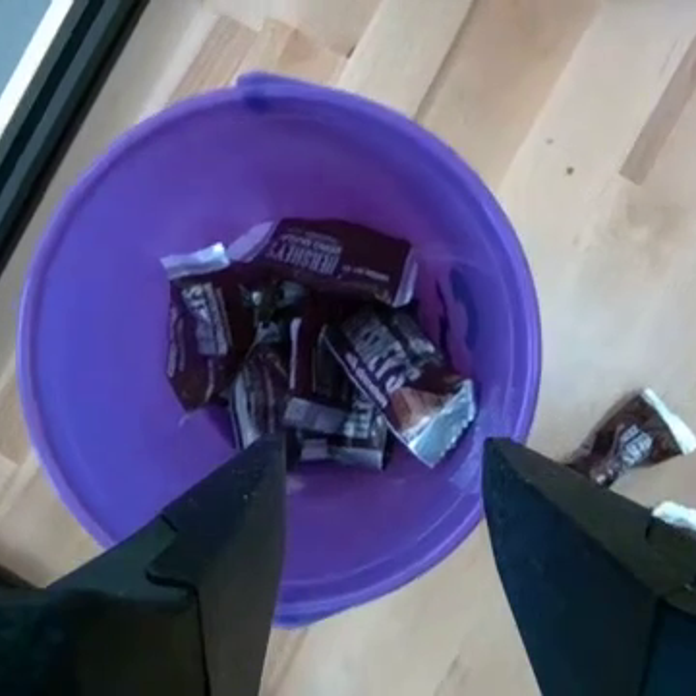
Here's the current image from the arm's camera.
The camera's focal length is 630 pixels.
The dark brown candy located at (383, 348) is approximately 2.8 cm in width.
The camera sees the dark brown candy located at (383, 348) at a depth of 22.7 cm.
